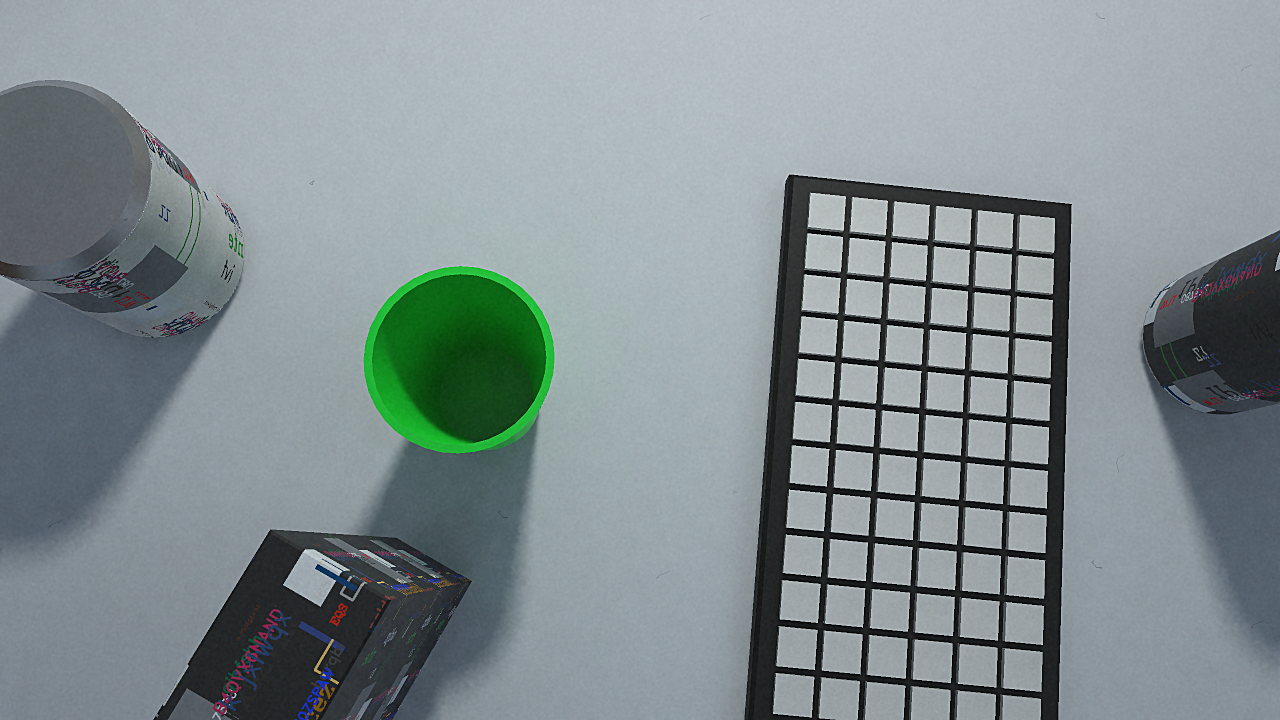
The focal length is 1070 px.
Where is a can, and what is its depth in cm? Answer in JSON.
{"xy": [109, 214], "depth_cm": 37.3}
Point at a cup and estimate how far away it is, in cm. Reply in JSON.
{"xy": [459, 360], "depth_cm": 47.6}
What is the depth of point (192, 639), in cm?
45.5
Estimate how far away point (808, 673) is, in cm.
44.8
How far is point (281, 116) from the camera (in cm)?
49.7
